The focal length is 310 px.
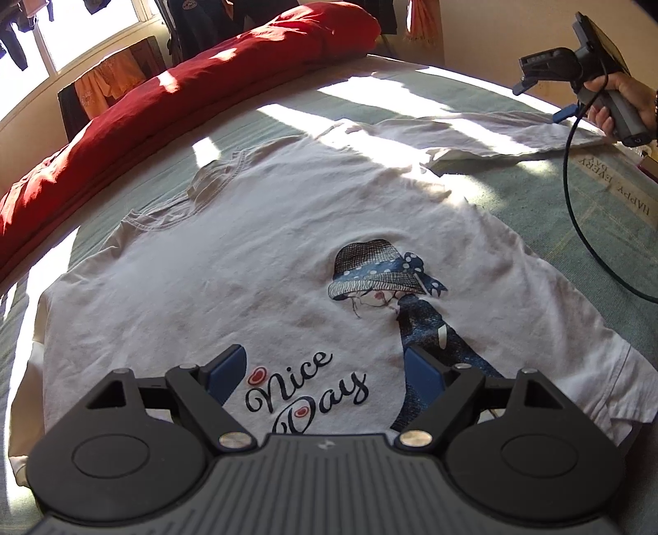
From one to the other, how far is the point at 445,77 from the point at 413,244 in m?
0.540

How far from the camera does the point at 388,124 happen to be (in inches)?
14.85

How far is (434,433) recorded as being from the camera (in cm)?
6.1

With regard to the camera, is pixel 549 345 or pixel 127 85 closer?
pixel 549 345

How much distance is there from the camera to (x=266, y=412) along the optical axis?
17.4cm

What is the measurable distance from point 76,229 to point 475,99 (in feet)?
2.578

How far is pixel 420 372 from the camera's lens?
4.63 inches

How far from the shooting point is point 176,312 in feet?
0.780

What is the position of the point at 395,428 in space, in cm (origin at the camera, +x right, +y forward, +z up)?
(3.8, 15.2, -8.3)

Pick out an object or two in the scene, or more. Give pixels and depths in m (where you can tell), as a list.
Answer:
- white T-shirt (255, 247): 0.265 m
- green bedcover (596, 214)

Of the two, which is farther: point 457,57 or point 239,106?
point 457,57

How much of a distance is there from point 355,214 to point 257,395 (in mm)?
169

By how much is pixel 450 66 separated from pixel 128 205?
187.0cm

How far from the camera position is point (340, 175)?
30.7cm

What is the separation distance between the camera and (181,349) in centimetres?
21.4

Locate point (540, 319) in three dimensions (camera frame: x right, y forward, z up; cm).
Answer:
(14.5, 16.9, -2.8)

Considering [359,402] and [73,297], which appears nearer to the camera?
[359,402]

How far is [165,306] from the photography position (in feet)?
0.805
